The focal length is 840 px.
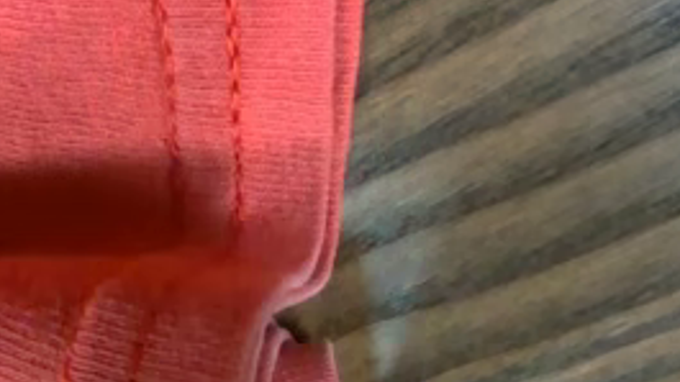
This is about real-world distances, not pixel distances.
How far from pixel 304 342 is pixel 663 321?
3.9 cm

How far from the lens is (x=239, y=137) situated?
7.9 centimetres

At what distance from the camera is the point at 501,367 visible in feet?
0.318

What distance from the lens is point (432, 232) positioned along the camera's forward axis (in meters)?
0.088

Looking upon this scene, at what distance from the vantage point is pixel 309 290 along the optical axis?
0.277 feet

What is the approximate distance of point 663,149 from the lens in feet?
0.273

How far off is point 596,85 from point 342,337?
0.125 feet

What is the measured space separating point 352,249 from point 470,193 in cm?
1.4

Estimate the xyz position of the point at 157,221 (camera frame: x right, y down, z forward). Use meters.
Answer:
(-0.018, 0.003, 0.083)

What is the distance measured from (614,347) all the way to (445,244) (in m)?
0.024

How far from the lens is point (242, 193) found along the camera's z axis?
8.1 cm

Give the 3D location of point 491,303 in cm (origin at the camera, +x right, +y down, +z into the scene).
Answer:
(1.6, 1.2, 9.2)

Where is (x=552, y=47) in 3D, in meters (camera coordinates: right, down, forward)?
(0.019, -0.013, 0.078)

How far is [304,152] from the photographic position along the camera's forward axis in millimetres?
79

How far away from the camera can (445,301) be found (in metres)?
0.092

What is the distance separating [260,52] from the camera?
7.5cm

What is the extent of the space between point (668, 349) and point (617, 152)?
2.7cm

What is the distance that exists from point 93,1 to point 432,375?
5.6 cm
